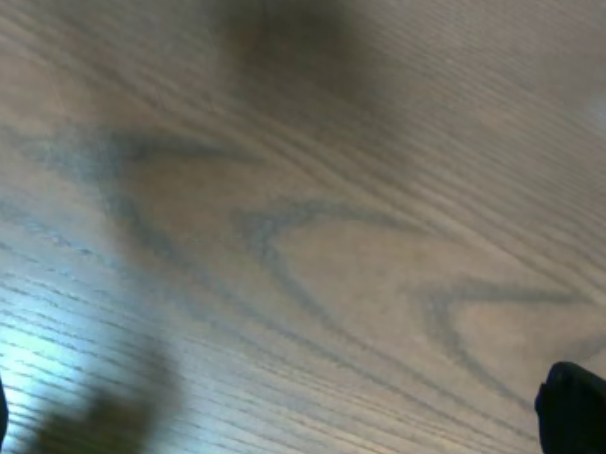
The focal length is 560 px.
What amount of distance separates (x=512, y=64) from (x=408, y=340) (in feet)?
0.573

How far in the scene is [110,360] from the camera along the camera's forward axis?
0.866 feet

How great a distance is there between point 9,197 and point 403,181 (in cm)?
20.3

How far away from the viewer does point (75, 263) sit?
26.0cm

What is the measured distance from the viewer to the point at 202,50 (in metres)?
0.279

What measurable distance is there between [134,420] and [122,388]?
0.017 meters

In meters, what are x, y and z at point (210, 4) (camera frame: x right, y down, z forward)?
(-0.048, -0.116, 0.280)

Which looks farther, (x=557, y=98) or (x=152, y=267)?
(x=557, y=98)

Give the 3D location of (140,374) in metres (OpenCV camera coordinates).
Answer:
(-0.079, 0.072, 0.268)

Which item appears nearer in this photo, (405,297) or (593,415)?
(593,415)

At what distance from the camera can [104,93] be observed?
0.867 ft

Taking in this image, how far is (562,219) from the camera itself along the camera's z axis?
34.2 centimetres

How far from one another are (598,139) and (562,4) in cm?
8.6

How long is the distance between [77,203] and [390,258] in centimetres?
16.5

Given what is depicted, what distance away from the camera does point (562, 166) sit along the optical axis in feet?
1.125

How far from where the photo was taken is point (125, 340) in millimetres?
266

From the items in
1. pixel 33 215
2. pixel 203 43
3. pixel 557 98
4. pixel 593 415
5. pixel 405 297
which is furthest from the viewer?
pixel 557 98

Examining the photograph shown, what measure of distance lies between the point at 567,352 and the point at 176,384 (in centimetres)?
22.9

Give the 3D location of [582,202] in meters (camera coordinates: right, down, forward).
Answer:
(0.169, -0.016, 0.347)

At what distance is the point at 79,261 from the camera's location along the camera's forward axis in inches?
10.24

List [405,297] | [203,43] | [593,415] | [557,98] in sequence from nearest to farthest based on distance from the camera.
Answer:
[593,415]
[203,43]
[405,297]
[557,98]

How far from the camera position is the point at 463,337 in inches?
12.64

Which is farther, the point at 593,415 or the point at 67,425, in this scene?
the point at 67,425
